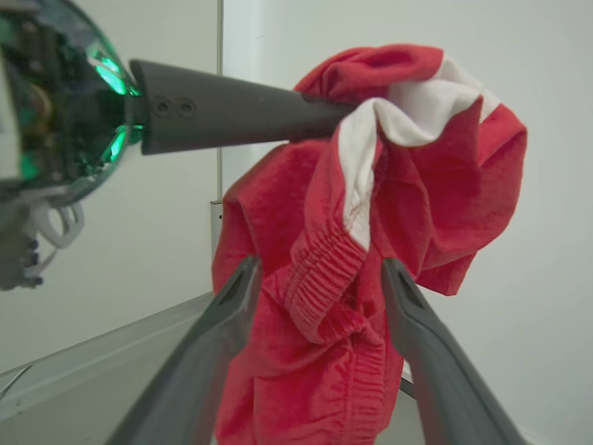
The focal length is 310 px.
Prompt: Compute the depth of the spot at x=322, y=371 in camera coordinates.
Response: 11.3 centimeters

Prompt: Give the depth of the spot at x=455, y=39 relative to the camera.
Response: 55.0 centimeters

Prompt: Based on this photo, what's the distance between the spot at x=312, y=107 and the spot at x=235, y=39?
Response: 93.1 centimeters

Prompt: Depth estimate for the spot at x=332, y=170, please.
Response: 9.8 centimeters

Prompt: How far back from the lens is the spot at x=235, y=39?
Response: 89.8 centimeters

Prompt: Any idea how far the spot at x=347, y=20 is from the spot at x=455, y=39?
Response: 26.5 centimeters

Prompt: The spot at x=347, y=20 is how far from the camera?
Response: 70.7 centimeters

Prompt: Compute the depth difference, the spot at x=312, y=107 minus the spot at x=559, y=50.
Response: -32.4 centimeters

